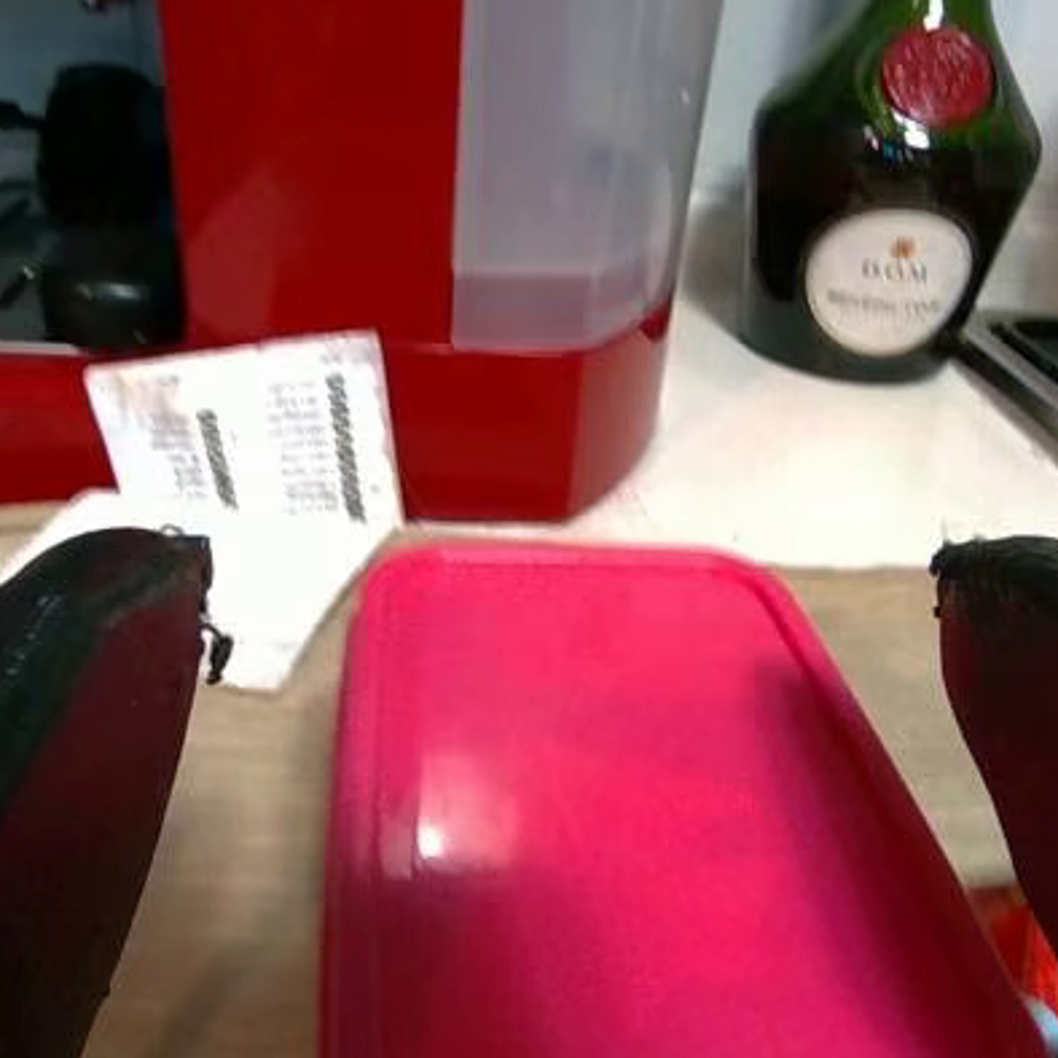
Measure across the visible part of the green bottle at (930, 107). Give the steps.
Real span ≈ 7.9 cm
Edge pixels: (818, 54), (1041, 160)
Apparent span = √((1041 - 818)² + (160 - 54)²) = 247 px
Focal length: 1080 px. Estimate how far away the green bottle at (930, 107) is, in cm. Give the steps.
Distance = focal length × real span / apparent span = 1080 × 7.9 / 247 = 34.5 cm
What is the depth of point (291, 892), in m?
0.17
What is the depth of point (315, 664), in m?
0.23
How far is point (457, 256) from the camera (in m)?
0.24
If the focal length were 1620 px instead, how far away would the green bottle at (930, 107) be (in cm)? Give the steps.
Distance = focal length × real span / apparent span = 1620 × 7.9 / 247 = 51.8 cm
